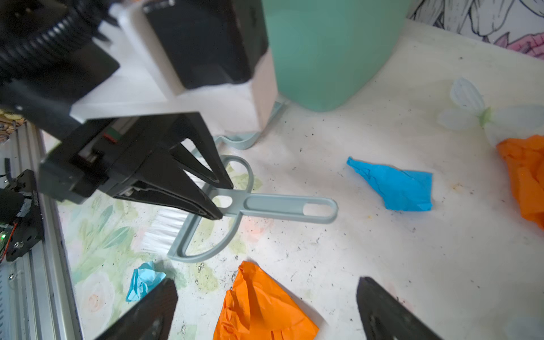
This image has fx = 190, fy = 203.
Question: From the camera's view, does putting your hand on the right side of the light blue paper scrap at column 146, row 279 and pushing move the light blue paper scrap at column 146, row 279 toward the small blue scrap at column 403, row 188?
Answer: No

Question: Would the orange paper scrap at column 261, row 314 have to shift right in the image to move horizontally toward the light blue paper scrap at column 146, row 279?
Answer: No

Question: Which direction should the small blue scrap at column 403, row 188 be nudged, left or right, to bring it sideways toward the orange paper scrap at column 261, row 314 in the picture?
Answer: Left

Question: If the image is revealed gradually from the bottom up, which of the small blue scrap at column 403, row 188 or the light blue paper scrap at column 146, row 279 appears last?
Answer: The small blue scrap

